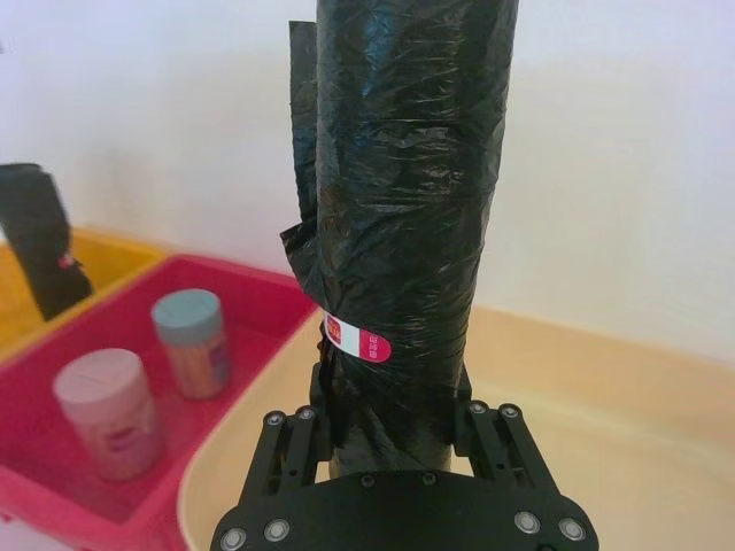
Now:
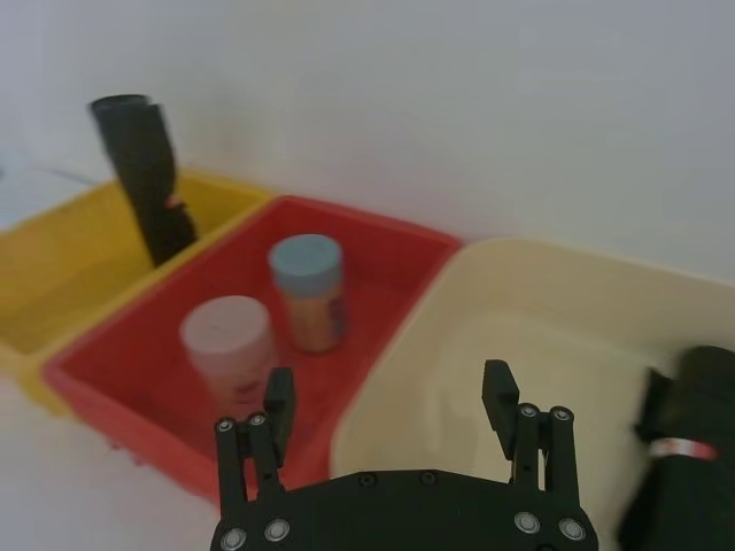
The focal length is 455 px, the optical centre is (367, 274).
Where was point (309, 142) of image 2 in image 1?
[199, 206]
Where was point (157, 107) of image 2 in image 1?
[49, 176]
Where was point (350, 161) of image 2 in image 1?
[236, 222]
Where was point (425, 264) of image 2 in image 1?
[303, 313]
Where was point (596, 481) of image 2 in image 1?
hidden
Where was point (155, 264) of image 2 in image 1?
[45, 319]
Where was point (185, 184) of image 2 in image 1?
[79, 244]
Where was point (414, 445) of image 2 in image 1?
hidden
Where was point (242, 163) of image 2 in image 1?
[140, 223]
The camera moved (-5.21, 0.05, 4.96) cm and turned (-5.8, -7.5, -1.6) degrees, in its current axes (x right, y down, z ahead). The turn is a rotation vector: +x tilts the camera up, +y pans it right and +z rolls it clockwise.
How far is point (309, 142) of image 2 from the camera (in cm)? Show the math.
Same point in image 1: (199, 206)
Lens distortion: small
Corrected for the turn = (199, 206) rotated by (5.8, 7.5, 1.6) degrees = (264, 158)
Disparity in x = 264 − 309 = -45 px
Pixels from centre = 264 − 367 = -103 px
Depth = (focal length × move right − pixels from centre × move ahead) / disparity = (455 × (-5.21) − (-103) × 4.96) / (-45) = (-2370.55 − (-510.88)) / (-45) = -1859.67 / (-45) = 41.3 cm
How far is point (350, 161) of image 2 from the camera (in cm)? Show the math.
Same point in image 1: (236, 222)
Lens distortion: small
Corrected for the turn = (236, 222) rotated by (5.8, 7.5, 1.6) degrees = (299, 174)
Disparity in x = 299 − 350 = -51 px
Pixels from centre = 299 − 367 = -68 px
Depth = (focal length × move right − pixels from centre × move ahead) / disparity = (455 × (-5.21) − (-68) × 4.96) / (-51) = (-2370.55 − (-337.28)) / (-51) = -2033.27 / (-51) = 39.9 cm
